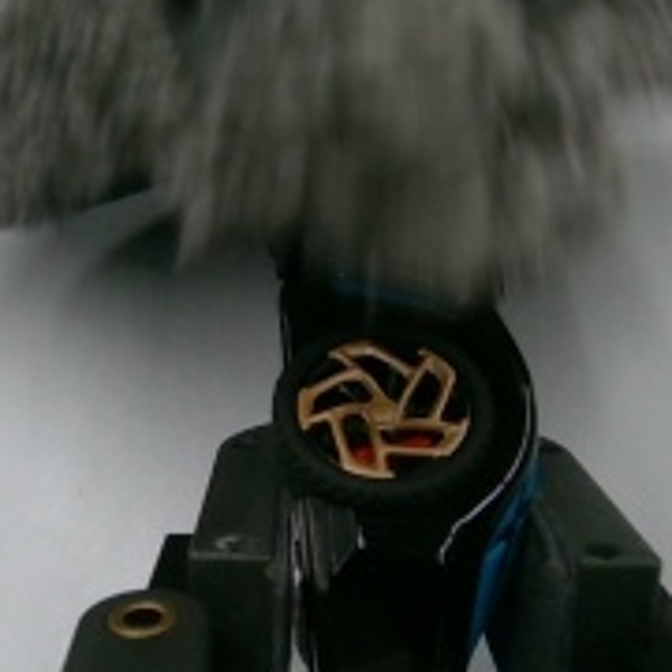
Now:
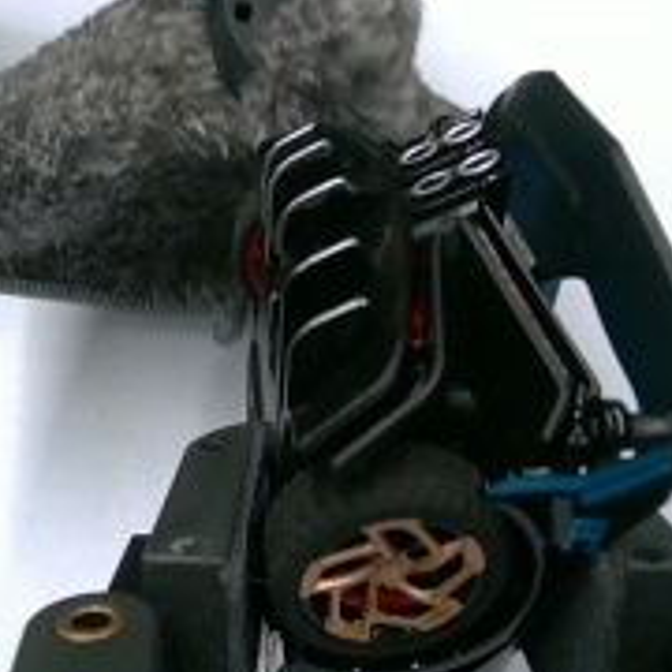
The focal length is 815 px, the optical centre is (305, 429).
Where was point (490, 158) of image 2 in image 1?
moved
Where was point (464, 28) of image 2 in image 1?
out of view
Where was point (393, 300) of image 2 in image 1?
moved
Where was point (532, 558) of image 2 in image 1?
on the gripper
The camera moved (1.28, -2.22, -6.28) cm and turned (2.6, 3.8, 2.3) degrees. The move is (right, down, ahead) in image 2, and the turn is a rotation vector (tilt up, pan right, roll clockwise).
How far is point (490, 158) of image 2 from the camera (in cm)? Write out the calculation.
Same point in image 1: it moved, so can't triangulate
Depth ≈ 8.1 cm
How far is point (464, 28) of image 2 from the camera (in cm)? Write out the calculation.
Same point in image 1: out of view, so can't triangulate
Depth ≈ 36.9 cm
